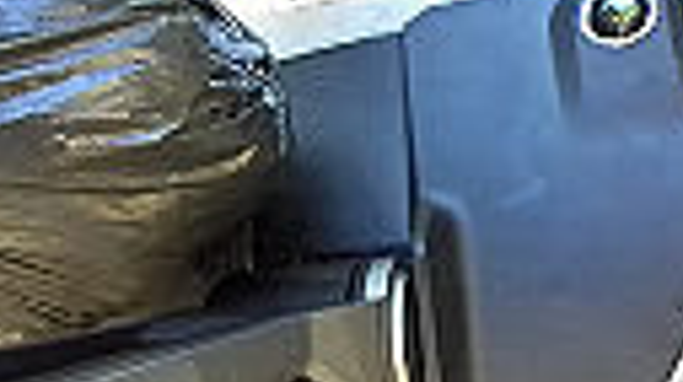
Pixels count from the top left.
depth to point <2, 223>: 26.3 centimeters
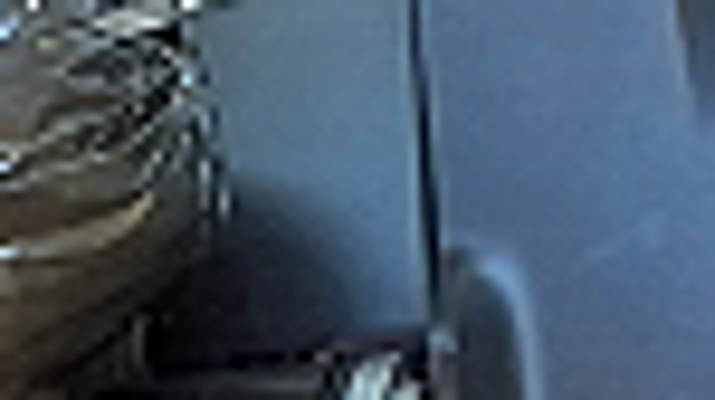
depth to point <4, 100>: 29.0 centimeters
